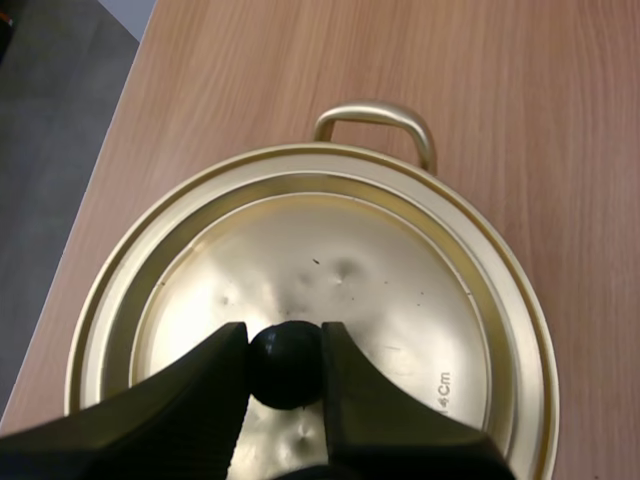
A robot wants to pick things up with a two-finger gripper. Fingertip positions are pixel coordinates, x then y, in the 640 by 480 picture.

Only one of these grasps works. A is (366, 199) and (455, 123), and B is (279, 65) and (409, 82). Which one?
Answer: A

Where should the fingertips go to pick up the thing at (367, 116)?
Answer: [[343, 196], [414, 103]]

